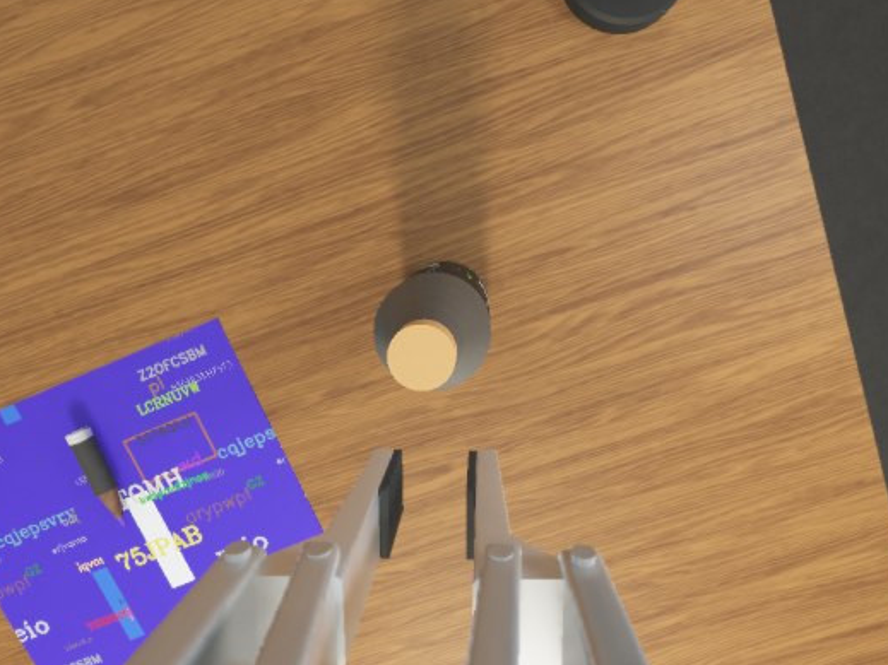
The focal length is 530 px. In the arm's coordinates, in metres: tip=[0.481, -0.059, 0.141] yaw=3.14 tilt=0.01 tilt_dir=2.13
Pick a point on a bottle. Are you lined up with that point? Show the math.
Bottle: at (426, 341)
Spot straight below the gripper: (454, 371)
Error right in the picture ≈ -0.010 m
Error up in the picture ≈ 0.022 m
Picture right, in the arm's axes = (cos(yaw), sin(yaw)) = (cos(3.14), sin(3.14)) = (-1.000, 0.002)
Picture up, in the arm's axes = (-sin(yaw), cos(yaw)) = (-0.002, -1.000)
Move = error right × picture right + error up × picture up = -0.010 × (-1.000, 0.002) + 0.022 × (-0.002, -1.000) = (0.010, -0.022) m
New position = tip + move = (0.481, -0.059) + (0.010, -0.022) = (0.491, -0.081) m
Length of the move = √(0.010² + (-0.022)²) = 0.024 m
Lined up (within 0.02 m)? 0.024 ≥ 0.02, so no
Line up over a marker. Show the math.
Marker: at (96, 470)
Spot straight below the gripper: (454, 371)
Error right in the picture ≈ -0.286 m
Error up in the picture ≈ -0.115 m
Picture right, in the arm's axes = (cos(yaw), sin(yaw)) = (cos(3.14), sin(3.14)) = (-1.000, 0.002)
Picture up, in the arm's axes = (-sin(yaw), cos(yaw)) = (-0.002, -1.000)
Move = error right × picture right + error up × picture up = -0.286 × (-1.000, 0.002) + (-0.115) × (-0.002, -1.000) = (0.286, 0.114) m
New position = tip + move = (0.481, -0.059) + (0.286, 0.114) = (0.767, 0.055) m
Length of the move = √(0.286² + 0.114²) = 0.308 m
Lined up already (within 0.02 m)? 0.308 ≥ 0.02, so no
